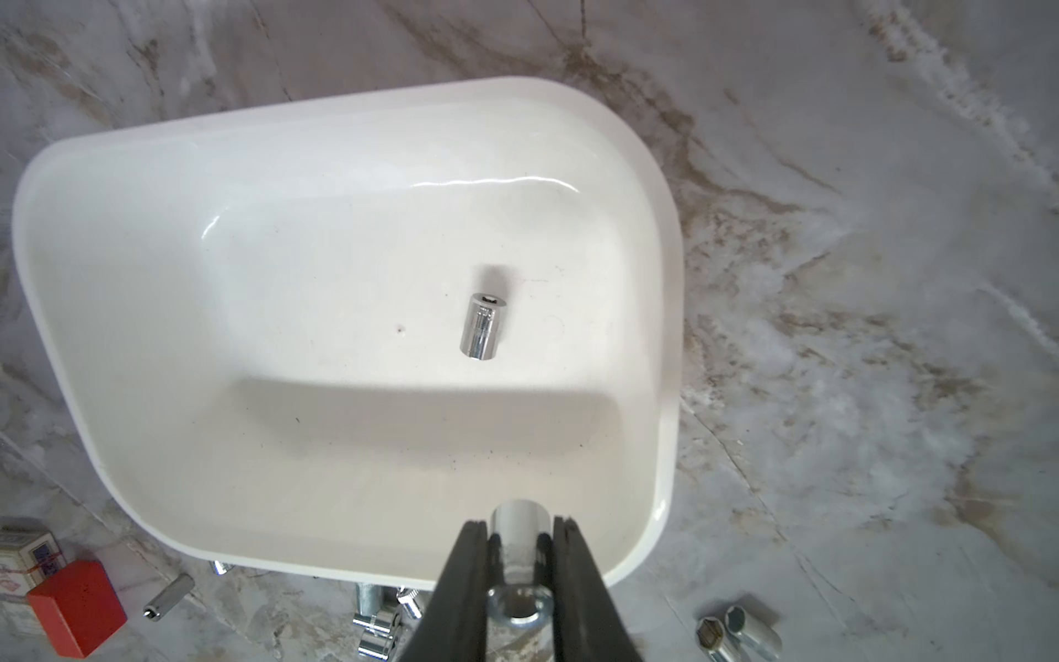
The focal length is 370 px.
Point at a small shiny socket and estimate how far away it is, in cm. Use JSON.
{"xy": [487, 309], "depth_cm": 17.9}
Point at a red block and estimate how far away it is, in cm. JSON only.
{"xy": [97, 617], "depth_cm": 29.6}
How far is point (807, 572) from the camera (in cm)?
19.2
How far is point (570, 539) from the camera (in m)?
0.084
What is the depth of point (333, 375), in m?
0.208
